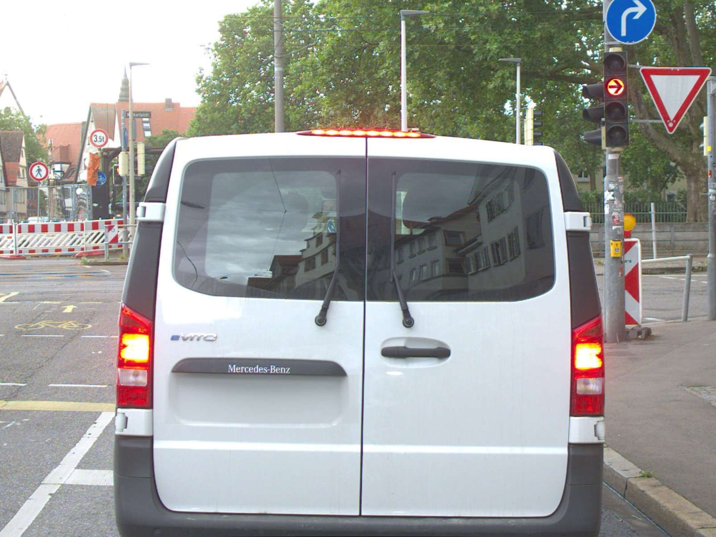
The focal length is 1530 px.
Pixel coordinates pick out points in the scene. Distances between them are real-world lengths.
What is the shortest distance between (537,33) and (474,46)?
972cm

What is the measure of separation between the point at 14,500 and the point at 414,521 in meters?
3.56

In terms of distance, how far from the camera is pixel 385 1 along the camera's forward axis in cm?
4488

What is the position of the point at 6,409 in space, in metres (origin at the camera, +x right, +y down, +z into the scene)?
(-2.74, 1.09, 11.92)

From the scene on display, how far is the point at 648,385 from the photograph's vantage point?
13.7 metres

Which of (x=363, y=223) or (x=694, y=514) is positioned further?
(x=694, y=514)

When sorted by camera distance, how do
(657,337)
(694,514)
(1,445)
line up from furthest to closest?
(657,337), (1,445), (694,514)

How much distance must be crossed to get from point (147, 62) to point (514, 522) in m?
35.8

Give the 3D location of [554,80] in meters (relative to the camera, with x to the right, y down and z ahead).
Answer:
(7.34, -6.99, 57.46)

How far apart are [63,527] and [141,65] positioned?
109 feet

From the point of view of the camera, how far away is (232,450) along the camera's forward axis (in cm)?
542

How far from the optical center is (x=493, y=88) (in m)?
50.0

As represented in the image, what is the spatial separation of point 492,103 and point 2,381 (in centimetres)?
3716

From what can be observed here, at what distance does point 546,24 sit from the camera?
1650 inches

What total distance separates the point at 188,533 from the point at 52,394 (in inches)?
303

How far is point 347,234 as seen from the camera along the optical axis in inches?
211

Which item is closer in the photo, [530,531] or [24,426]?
[530,531]

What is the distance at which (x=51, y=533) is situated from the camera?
7621mm

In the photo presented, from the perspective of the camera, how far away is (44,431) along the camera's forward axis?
10852 millimetres

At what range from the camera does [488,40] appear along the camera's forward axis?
44.5 meters

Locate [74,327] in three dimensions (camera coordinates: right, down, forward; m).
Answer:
(-3.56, 0.73, 19.20)

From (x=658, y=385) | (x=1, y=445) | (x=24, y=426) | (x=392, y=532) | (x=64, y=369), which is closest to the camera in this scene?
(x=392, y=532)

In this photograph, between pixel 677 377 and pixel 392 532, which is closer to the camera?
pixel 392 532
